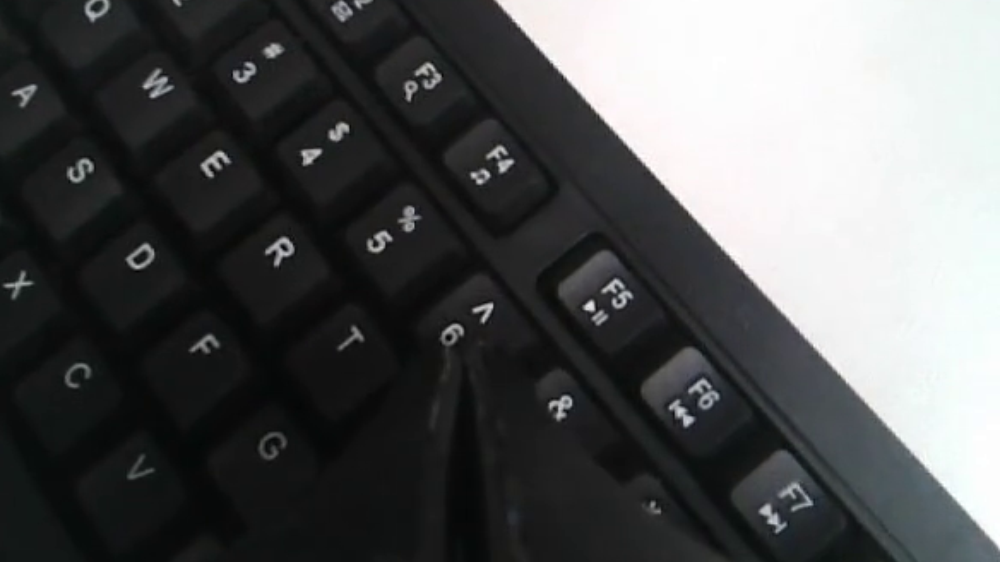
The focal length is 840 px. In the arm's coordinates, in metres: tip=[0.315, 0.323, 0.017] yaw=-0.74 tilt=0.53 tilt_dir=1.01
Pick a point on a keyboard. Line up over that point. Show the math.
Keyboard: pixel (237, 149)
Going straight down, the gripper lands at: (466, 444)
Offset right in the image ~ -0.040 m
Offset up in the image ~ 0.046 m
Image right, in the arm's axes = (cos(yaw), sin(yaw)) = (cos(-0.74), sin(-0.74)) = (0.738, -0.674)
Image up, in the arm's axes = (-sin(yaw), cos(yaw)) = (0.674, 0.738)
Move = offset right * image right + offset up * image up = -0.040 * (0.738, -0.674) + 0.046 * (0.674, 0.738) = (0.001, 0.061) m
Goal = tip + move = (0.315, 0.323) + (0.001, 0.061) = (0.316, 0.384) m
Distance to move = sqrt(0.001**2 + 0.061**2) = 0.061 m
Lined up before moving (within 0.02 m)? 0.061 >= 0.02, so no
